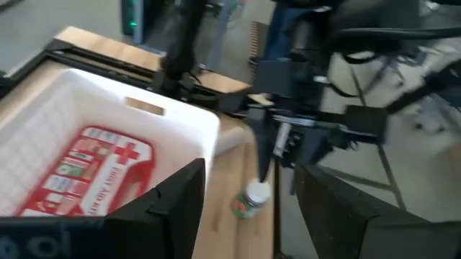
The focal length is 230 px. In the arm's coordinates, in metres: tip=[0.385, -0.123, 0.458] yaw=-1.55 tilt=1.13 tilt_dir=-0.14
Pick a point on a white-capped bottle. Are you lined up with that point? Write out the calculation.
White-capped bottle: at (250, 199)
Spot straight below the gripper: below the picture
Offset right in the picture ≈ 0.146 m
Offset up in the picture ≈ 0.177 m
Picture right, in the arm's axes = (cos(yaw), sin(yaw)) = (cos(-1.55), sin(-1.55)) = (0.021, -1.000)
Picture up, in the arm's axes = (-sin(yaw), cos(yaw)) = (1.000, 0.021)
Move = offset right * picture right + offset up * picture up = 0.146 * (0.021, -1.000) + 0.177 * (1.000, 0.021) = (0.180, -0.142) m
Target = tip + move = (0.385, -0.123) + (0.180, -0.142) = (0.565, -0.265) m
Distance to move = sqrt(0.180^2 + (-0.142)^2) = 0.229 m
Lined up (within 0.02 m)? 0.229 >= 0.02, so no
